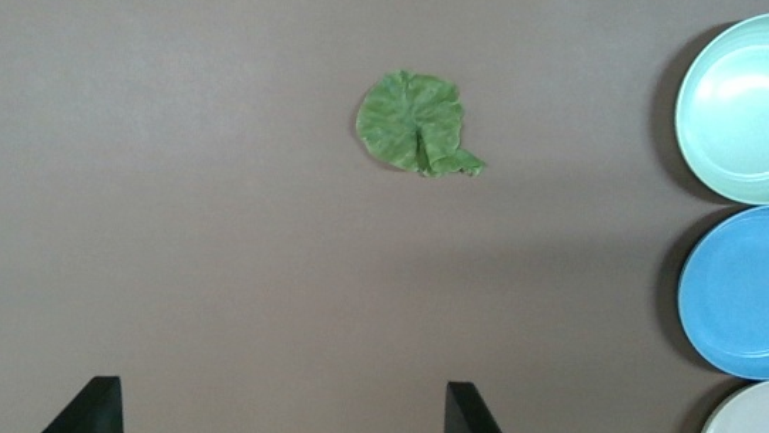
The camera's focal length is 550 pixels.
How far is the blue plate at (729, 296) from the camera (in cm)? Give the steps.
Physical size ≈ 16.8 cm
Opposite edges: (722, 222), (722, 371)
Apparent size = 371 - 222 = 149 px
Depth = focal length * physical size / apparent size = 550 * 16.8 / 149 = 62.0 cm
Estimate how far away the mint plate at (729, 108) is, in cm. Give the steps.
Physical size ≈ 17.0 cm
Opposite edges: (721, 33), (721, 195)
Apparent size = 195 - 33 = 162 px
Depth = focal length * physical size / apparent size = 550 * 17.0 / 162 = 57.7 cm
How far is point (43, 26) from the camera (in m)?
0.605
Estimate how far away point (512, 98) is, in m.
0.601
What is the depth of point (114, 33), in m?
0.604
